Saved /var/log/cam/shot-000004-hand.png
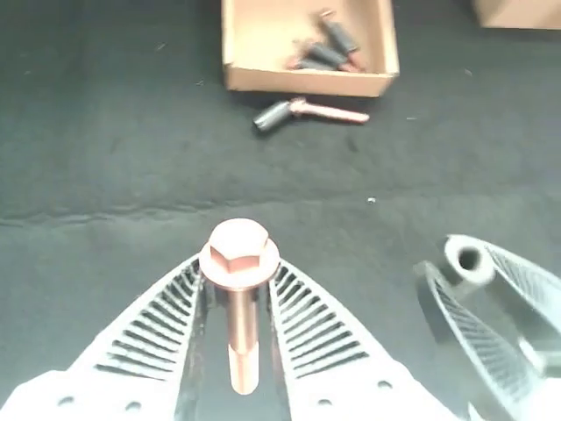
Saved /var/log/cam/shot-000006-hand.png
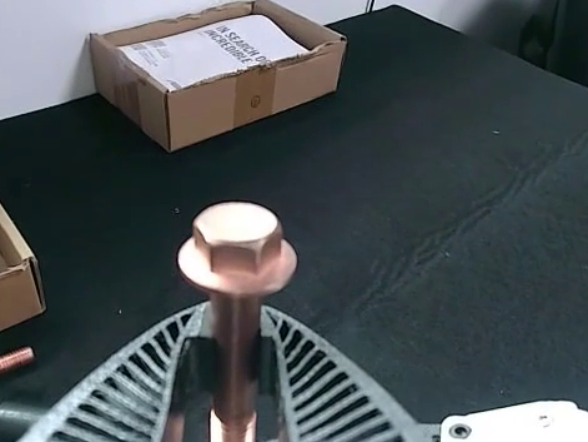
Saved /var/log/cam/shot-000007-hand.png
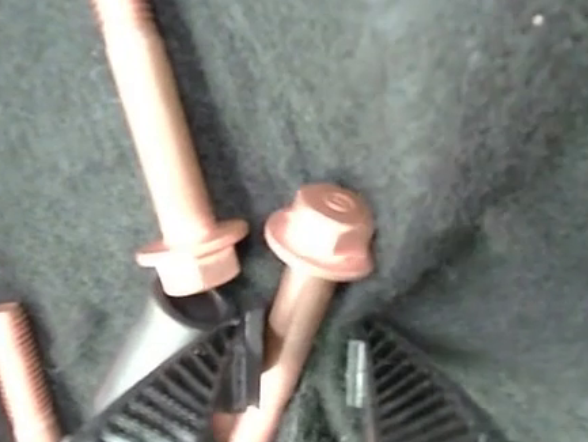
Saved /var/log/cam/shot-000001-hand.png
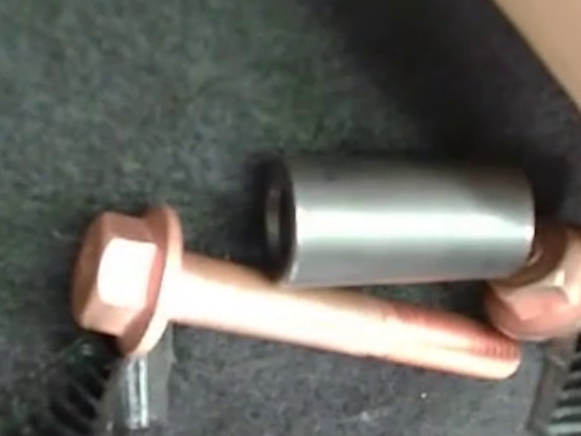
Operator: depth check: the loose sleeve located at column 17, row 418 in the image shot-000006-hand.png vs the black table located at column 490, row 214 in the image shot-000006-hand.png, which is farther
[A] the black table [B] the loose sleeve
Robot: [A] the black table
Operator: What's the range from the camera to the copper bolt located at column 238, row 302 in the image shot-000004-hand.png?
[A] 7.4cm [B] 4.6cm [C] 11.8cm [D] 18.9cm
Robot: [C] 11.8cm
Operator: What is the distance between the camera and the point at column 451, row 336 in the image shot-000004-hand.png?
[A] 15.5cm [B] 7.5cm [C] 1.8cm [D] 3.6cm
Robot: [A] 15.5cm
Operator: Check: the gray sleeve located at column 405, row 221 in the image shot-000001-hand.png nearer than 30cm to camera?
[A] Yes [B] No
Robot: [A] Yes
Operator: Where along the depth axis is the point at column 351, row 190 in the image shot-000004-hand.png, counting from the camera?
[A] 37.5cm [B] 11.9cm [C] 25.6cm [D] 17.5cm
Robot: [A] 37.5cm
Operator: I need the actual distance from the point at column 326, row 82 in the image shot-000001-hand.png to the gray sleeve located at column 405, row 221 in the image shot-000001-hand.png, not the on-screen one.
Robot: 2.4cm
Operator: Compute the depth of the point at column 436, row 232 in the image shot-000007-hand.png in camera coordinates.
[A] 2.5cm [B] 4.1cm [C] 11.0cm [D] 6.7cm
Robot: [C] 11.0cm
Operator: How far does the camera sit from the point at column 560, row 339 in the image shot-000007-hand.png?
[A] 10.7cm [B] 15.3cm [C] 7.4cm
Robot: [A] 10.7cm
